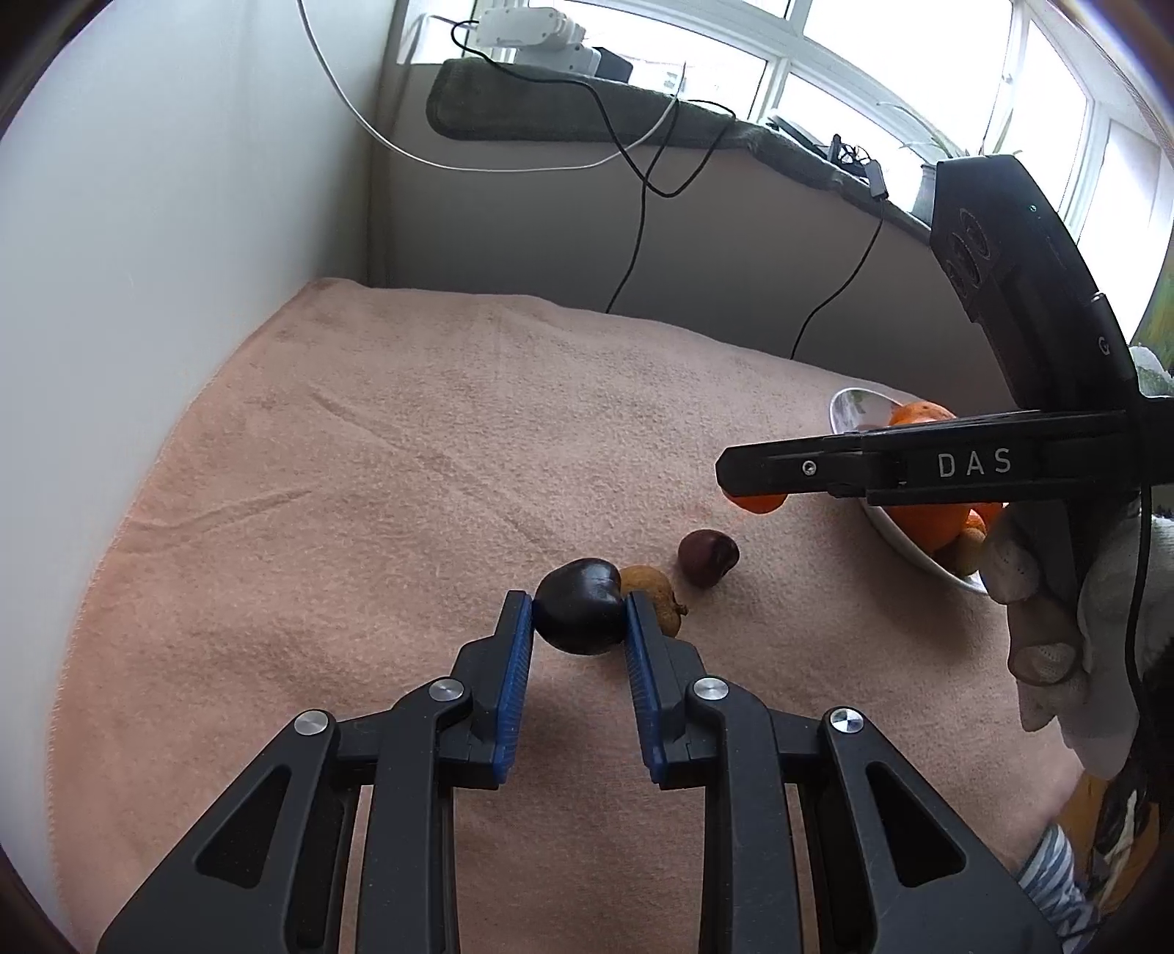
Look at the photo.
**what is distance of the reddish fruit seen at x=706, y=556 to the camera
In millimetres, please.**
171

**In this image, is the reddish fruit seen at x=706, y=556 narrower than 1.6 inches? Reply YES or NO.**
YES

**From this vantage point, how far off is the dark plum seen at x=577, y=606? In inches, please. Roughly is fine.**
4

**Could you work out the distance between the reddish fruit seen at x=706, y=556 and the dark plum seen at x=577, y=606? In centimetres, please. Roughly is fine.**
8

